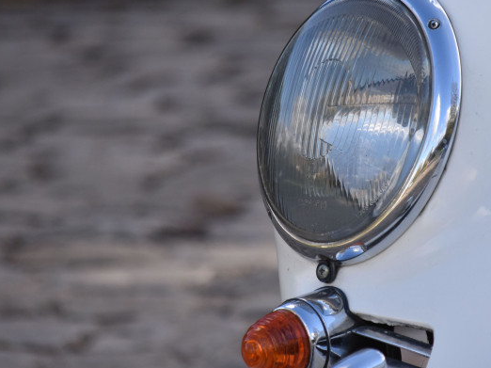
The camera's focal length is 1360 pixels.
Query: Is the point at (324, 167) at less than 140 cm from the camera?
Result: Yep
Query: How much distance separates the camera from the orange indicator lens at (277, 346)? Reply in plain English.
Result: The depth is 90.5 cm.
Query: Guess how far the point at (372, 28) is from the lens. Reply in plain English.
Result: It's 91.4 cm away.
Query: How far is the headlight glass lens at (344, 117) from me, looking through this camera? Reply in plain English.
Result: The camera is 90.6 cm from the headlight glass lens at (344, 117).
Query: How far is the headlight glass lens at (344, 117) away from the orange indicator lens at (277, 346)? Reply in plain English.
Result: My estimate is 15.9 cm.
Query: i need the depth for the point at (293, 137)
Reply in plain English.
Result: About 93.4 cm.
